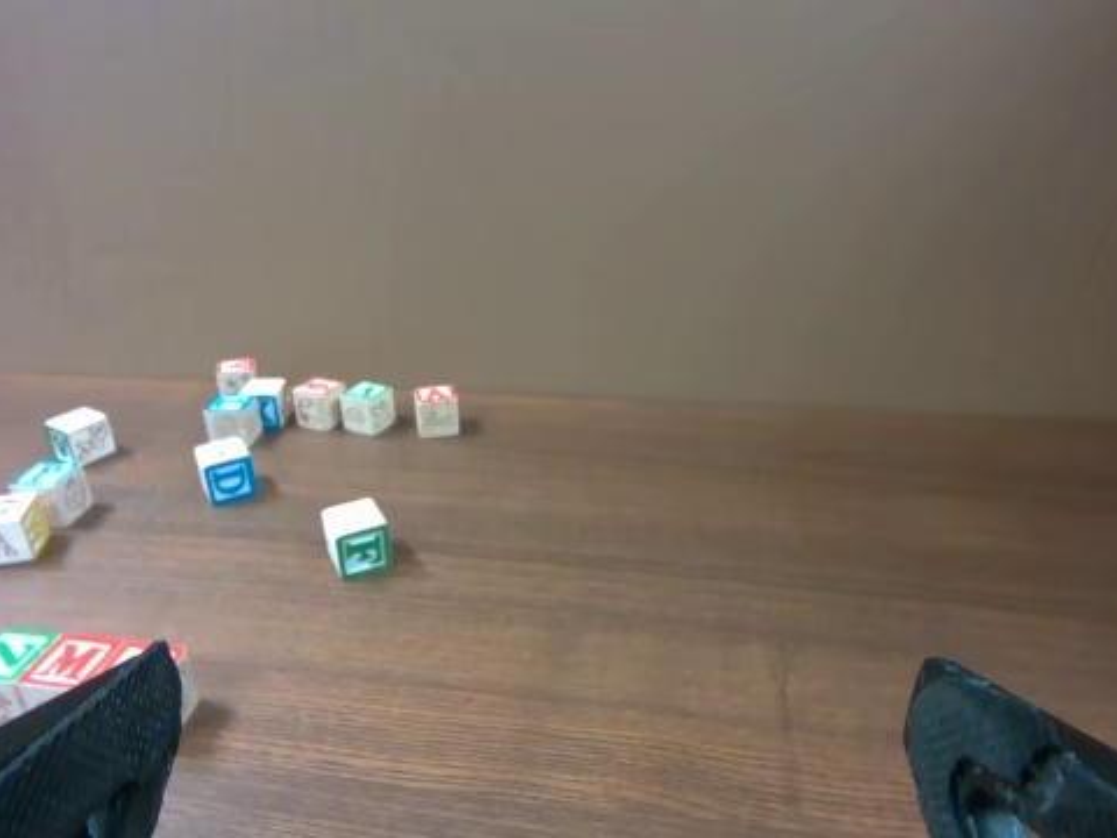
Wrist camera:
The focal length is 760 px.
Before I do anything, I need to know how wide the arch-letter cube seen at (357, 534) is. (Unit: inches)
1.2
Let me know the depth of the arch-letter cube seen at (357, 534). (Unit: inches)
16.0
